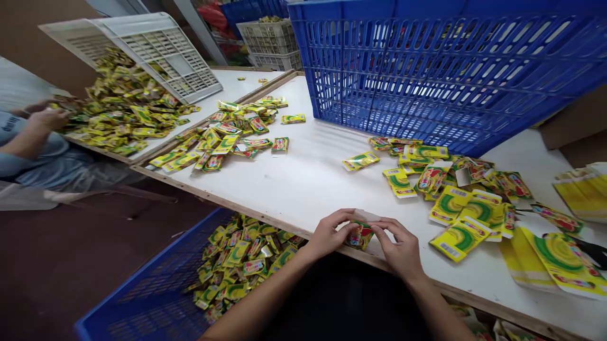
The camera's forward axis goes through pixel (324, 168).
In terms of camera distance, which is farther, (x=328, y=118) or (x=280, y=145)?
(x=328, y=118)

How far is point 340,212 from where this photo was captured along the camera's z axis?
0.317m

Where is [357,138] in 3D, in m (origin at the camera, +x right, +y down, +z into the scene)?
(0.131, -0.157, 0.592)

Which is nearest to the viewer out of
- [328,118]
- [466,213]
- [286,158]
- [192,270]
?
[466,213]

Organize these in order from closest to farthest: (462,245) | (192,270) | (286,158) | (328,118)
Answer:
1. (462,245)
2. (286,158)
3. (328,118)
4. (192,270)

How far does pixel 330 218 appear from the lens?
0.307 metres

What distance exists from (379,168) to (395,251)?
314 millimetres

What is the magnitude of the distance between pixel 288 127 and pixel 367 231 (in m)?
0.602

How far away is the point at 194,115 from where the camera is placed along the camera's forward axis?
0.824 meters

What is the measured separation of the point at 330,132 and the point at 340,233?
1.615 feet

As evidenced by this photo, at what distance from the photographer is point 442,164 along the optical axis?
1.302ft

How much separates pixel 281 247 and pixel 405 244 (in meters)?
0.521

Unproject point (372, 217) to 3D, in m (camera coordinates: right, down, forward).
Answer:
(0.103, 0.138, 0.321)

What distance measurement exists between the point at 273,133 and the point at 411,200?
611 mm

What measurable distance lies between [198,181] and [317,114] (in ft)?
1.896

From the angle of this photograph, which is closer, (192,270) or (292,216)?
(292,216)

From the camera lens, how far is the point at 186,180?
533 millimetres

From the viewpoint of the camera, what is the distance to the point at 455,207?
1.211 ft

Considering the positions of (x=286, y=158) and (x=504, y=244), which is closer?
(x=504, y=244)

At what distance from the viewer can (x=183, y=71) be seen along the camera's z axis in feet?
2.500

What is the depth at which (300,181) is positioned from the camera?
49.8 cm

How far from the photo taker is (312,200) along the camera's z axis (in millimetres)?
447

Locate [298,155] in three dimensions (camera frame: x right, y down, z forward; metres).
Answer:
(-0.097, -0.066, 0.566)
